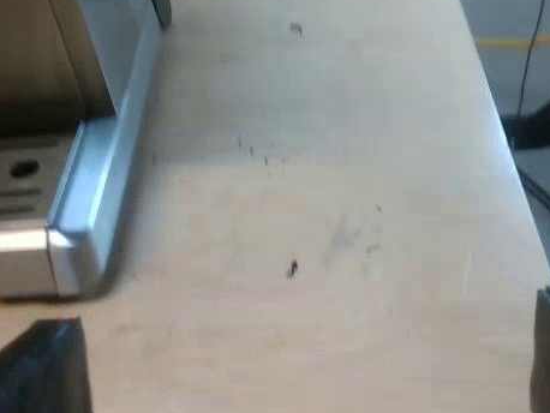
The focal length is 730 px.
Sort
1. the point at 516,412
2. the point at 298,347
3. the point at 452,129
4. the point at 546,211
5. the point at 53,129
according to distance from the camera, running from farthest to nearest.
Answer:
1. the point at 546,211
2. the point at 452,129
3. the point at 53,129
4. the point at 298,347
5. the point at 516,412

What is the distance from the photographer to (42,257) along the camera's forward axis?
17.76 inches

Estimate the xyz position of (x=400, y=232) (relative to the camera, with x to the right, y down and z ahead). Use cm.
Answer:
(8.5, 1.7, 49.3)

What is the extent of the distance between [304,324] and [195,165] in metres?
0.174

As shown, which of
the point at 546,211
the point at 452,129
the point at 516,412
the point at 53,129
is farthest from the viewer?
the point at 546,211

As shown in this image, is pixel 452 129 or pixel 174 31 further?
pixel 174 31

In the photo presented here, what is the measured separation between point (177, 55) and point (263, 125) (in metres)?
0.139

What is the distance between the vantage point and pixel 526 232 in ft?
1.580

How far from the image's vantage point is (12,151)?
0.508 metres

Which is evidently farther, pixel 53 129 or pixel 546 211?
pixel 546 211

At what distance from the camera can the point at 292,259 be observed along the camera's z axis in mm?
486

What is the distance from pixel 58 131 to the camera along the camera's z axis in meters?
0.519

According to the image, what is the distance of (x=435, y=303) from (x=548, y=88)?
3.410 ft

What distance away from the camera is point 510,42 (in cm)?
129.3

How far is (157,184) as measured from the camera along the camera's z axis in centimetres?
55.4

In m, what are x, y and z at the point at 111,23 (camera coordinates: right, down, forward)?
(-0.120, -0.134, 0.540)

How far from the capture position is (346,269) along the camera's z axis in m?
0.475

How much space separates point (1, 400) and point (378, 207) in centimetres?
44.0

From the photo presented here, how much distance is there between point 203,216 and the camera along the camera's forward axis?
20.61 inches

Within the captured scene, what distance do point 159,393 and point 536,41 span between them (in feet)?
3.580

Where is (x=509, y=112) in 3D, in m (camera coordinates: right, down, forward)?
(0.453, -0.182, 1.402)

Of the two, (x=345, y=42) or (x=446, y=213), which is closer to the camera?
(x=446, y=213)

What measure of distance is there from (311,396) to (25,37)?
0.969 feet
